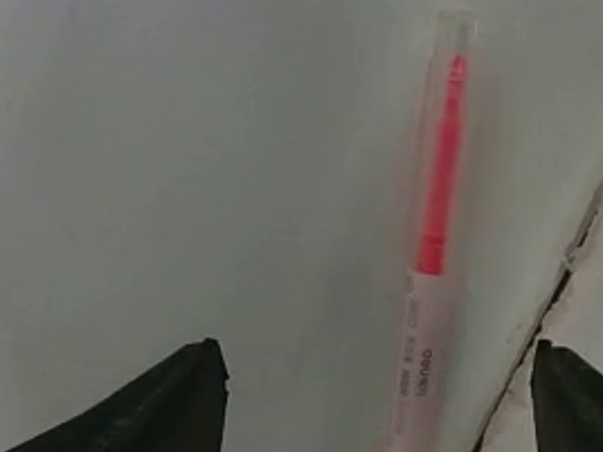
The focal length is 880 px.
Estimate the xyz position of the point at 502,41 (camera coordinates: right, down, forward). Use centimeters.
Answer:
(4.0, -3.7, 17.4)

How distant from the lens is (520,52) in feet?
0.575

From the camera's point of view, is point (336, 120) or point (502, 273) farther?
point (502, 273)

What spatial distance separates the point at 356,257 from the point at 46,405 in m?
0.071

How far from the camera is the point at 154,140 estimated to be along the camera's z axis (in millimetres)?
170

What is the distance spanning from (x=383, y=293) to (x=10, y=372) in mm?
78

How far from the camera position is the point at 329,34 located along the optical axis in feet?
0.550

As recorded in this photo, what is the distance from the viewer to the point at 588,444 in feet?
0.328

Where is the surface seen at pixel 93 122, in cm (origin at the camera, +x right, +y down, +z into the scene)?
(-3.7, -1.9, 16.7)

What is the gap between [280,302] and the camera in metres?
0.187

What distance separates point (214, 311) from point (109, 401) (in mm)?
68

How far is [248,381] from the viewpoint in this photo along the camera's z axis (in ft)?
0.633

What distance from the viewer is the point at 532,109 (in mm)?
180

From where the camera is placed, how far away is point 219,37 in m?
0.165

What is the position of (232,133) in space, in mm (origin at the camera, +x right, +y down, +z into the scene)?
(-13, -18, 172)

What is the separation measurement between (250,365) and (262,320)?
0.011 metres

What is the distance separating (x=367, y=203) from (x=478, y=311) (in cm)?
3.9

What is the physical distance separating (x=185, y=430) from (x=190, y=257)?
5.9 centimetres

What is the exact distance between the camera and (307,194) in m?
0.179
